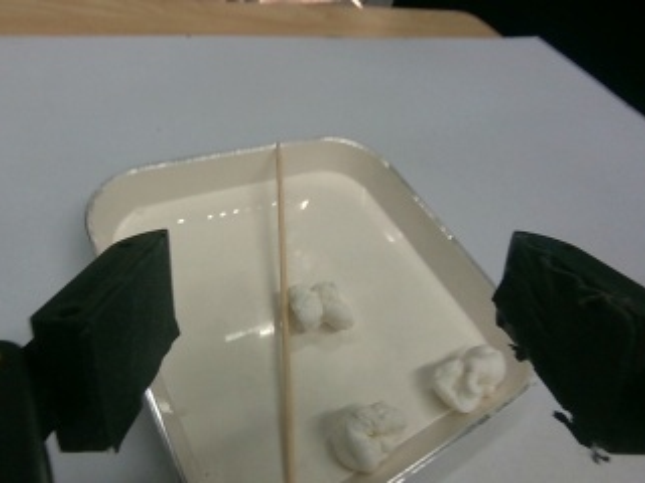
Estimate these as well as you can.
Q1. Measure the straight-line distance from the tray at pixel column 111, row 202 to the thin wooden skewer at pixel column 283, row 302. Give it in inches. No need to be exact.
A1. About 3 in, straight-line.

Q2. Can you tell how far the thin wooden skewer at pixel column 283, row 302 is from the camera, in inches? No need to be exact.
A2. Roughly 7 in.

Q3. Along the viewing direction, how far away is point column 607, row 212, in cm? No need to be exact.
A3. Estimated at 31 cm.

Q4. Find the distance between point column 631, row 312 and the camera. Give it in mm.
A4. The depth is 67 mm.

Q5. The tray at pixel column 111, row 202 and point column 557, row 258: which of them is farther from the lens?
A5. The tray at pixel column 111, row 202 is deeper.

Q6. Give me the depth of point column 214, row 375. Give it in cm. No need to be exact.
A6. It's 15 cm away.

